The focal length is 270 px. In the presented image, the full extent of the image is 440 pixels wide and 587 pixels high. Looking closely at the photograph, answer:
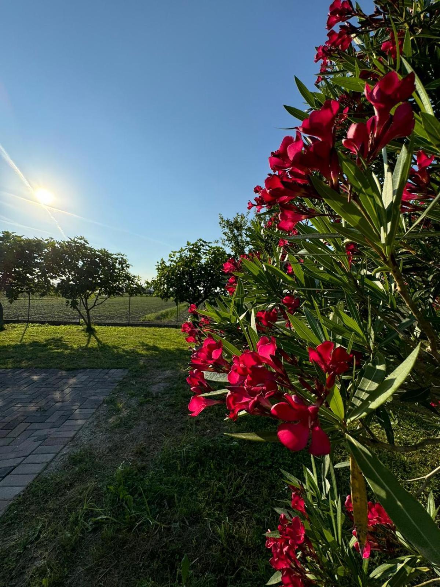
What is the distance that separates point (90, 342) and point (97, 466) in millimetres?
5347

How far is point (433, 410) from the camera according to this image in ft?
2.38

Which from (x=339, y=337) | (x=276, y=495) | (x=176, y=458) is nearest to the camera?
(x=339, y=337)

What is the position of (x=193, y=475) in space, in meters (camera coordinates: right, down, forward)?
(-0.20, 1.37, 2.06)

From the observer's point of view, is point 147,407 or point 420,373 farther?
point 147,407

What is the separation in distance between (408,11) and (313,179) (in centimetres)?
126

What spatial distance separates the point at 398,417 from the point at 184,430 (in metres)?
1.91

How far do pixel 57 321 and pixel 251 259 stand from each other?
10.9 meters

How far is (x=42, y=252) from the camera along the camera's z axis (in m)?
8.67

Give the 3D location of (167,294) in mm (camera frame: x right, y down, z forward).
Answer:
(-1398, 15, 7270)

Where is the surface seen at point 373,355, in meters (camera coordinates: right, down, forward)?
(0.34, 0.14, 0.61)

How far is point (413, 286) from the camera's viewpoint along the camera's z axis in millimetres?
1066

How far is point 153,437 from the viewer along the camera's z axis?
257 centimetres

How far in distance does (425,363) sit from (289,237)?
24.3 inches

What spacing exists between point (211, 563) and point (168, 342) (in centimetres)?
592

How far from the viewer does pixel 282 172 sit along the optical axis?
1.72ft

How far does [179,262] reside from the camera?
7.25 metres

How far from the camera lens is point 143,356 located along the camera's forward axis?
5672 millimetres

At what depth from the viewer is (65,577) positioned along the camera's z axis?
1348 mm

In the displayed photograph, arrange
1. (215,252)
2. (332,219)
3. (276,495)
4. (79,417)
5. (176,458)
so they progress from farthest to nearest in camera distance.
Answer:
(215,252), (79,417), (176,458), (276,495), (332,219)

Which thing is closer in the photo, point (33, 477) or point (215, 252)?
point (33, 477)

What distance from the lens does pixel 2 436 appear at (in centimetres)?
261

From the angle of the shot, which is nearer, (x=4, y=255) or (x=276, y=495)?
(x=276, y=495)
